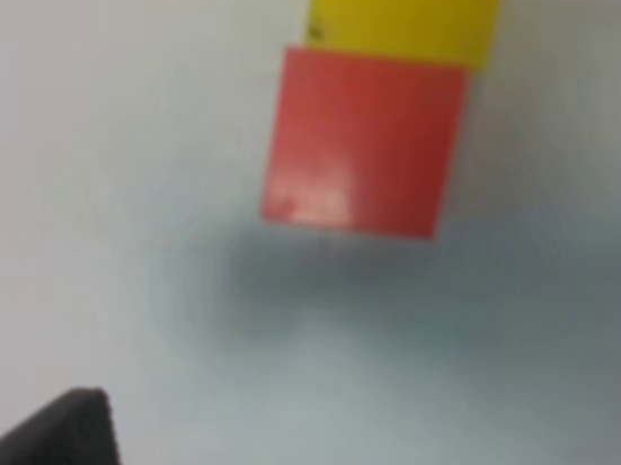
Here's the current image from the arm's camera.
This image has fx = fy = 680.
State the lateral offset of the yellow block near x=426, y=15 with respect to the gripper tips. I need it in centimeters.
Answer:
right 1.2
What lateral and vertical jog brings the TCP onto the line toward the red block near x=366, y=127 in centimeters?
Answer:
left 0.0, then up 3.9
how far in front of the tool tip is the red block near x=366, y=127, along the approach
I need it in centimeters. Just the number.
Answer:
4.6
